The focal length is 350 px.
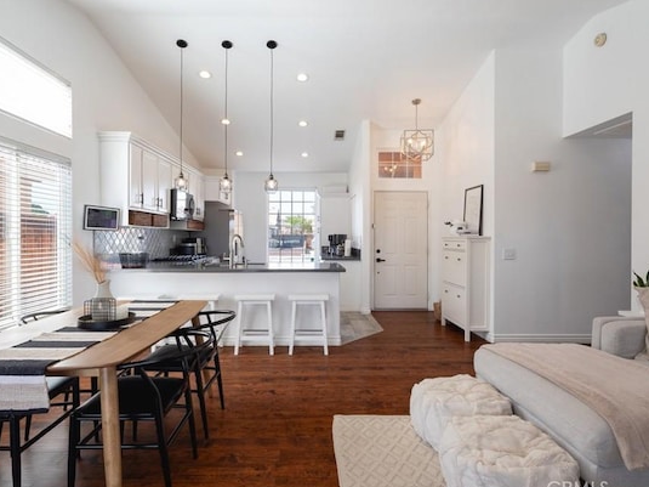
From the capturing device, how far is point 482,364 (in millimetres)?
2340

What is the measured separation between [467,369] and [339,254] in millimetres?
3424

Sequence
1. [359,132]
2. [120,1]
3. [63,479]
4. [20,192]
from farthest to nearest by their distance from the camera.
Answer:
[359,132]
[120,1]
[20,192]
[63,479]

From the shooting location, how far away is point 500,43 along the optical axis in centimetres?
404

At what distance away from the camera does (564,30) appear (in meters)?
3.85

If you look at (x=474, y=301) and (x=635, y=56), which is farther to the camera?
(x=474, y=301)

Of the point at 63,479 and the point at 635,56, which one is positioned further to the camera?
the point at 635,56

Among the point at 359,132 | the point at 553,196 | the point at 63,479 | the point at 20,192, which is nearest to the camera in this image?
the point at 63,479

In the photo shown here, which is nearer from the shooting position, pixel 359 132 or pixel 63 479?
pixel 63 479

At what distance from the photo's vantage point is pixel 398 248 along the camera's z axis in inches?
238

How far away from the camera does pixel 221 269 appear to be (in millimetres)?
3927

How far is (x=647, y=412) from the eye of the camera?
4.96ft

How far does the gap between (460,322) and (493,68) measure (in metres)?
3.14

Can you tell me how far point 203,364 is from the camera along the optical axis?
7.56 ft

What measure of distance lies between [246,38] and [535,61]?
343 centimetres

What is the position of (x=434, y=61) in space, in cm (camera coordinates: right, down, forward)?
(139, -230, 437)

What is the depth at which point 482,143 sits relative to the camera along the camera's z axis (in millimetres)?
4489

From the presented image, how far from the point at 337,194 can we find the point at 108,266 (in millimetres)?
4455

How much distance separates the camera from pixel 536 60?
13.6 feet

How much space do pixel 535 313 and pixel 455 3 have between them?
354 centimetres

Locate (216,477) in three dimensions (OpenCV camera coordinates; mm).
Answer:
(-578, 1248, 1841)

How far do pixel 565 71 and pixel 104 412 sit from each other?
5352 mm

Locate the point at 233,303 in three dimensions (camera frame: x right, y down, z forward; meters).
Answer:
(-1.07, 0.69, 4.03)
